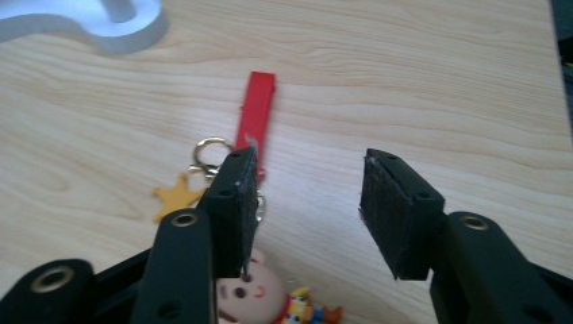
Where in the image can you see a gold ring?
(208, 153)

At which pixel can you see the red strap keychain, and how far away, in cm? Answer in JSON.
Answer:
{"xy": [257, 118], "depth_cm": 17.8}

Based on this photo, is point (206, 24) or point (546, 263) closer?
point (546, 263)

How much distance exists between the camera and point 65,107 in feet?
0.63

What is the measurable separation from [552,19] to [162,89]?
32.2 centimetres

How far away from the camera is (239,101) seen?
196 mm

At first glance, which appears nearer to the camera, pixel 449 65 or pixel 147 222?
pixel 147 222

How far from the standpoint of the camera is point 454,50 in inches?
8.82

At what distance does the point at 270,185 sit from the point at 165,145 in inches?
2.77

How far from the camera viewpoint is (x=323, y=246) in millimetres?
150

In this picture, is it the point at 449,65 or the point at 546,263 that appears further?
the point at 449,65

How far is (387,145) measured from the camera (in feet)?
0.59

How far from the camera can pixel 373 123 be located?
18.9cm

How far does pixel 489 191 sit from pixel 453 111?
0.06 metres

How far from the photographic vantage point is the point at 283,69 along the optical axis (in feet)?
0.69

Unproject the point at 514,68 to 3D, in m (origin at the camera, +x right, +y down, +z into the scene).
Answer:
(0.169, -0.069, 0.216)

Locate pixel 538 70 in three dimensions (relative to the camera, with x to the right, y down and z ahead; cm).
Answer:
(18.6, -6.7, 21.5)

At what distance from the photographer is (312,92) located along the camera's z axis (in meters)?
0.20

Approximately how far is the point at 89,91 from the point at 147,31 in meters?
0.06
